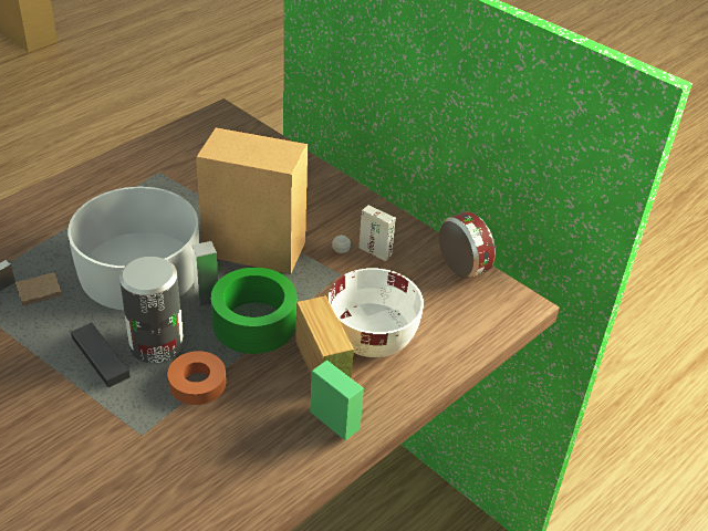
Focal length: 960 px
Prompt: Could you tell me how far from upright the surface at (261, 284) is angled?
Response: 0 degrees

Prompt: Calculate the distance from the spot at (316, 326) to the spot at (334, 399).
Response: 10.0 centimetres

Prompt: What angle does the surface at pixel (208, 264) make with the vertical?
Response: 0 degrees

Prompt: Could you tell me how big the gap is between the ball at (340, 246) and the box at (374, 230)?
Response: 1.3 centimetres

